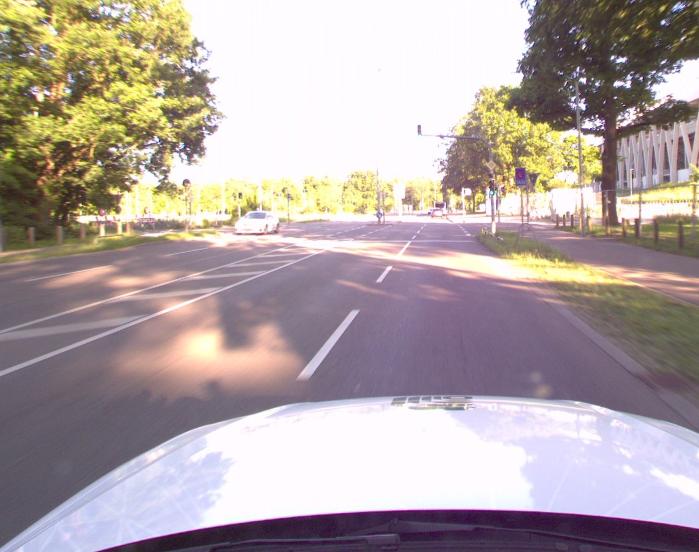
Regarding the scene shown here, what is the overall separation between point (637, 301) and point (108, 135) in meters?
23.6

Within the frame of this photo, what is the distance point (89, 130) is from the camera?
1017 inches

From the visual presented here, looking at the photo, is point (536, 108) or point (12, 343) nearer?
point (12, 343)

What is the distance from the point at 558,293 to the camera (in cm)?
840

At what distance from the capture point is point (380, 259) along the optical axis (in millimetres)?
15290

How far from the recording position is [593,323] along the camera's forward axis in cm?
622

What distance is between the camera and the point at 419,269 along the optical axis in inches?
485

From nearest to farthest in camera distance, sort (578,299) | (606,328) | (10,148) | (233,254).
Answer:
1. (606,328)
2. (578,299)
3. (233,254)
4. (10,148)

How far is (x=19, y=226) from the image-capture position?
2531 cm

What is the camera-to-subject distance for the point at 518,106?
94.2ft

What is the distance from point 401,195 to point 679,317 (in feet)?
228

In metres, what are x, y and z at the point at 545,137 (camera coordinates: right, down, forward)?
(28.40, -19.46, 66.41)

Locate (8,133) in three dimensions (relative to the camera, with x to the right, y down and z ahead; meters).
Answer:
(-15.16, -6.59, 24.69)

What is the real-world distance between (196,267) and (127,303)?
5.09 m

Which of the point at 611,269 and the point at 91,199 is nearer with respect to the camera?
the point at 611,269

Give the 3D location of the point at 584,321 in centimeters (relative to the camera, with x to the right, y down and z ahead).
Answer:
(321, 61, 645)

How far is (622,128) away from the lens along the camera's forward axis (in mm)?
23716

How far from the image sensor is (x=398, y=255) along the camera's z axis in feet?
53.9

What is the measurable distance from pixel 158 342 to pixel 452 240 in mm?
18562

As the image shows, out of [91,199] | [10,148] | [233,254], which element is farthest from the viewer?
[91,199]

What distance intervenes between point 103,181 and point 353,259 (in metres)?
18.0

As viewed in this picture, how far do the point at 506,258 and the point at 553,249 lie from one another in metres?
1.89
